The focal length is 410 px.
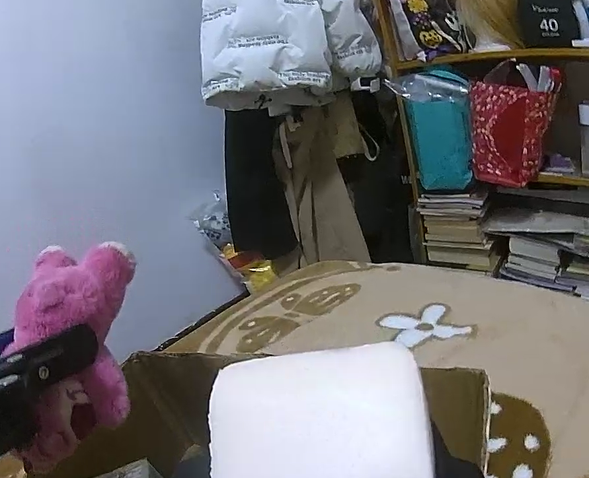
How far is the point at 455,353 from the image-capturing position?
14.07 inches

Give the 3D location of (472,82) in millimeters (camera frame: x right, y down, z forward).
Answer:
(423, -409, 894)

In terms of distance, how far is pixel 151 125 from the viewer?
119.6cm

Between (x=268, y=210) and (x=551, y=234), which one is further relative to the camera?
(x=268, y=210)

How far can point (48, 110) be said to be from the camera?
3.232 ft

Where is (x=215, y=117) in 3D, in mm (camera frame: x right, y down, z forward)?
(-269, -419, 1333)

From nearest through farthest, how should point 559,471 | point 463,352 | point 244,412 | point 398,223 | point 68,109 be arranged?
point 244,412 → point 559,471 → point 463,352 → point 68,109 → point 398,223

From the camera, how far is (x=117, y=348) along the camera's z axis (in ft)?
3.873

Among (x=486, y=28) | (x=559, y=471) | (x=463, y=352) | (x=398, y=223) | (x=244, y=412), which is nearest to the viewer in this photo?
(x=244, y=412)

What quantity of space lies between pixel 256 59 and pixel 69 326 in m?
0.824

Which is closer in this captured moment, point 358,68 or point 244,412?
point 244,412

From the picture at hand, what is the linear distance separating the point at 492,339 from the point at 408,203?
934 millimetres

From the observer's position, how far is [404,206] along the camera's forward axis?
1.264 m

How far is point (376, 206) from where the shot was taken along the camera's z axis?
49.29 inches

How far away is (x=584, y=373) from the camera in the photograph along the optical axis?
0.924 feet

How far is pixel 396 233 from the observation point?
50.30 inches

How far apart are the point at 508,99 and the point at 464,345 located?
69.7 cm

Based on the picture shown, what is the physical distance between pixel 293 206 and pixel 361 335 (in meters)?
0.813

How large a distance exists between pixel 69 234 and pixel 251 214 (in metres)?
0.545

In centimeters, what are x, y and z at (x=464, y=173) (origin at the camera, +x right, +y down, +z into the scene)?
(43.5, -18.6, 99.4)

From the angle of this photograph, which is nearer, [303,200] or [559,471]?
[559,471]

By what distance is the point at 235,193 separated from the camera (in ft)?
3.908

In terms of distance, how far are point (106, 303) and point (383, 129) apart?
1198 millimetres
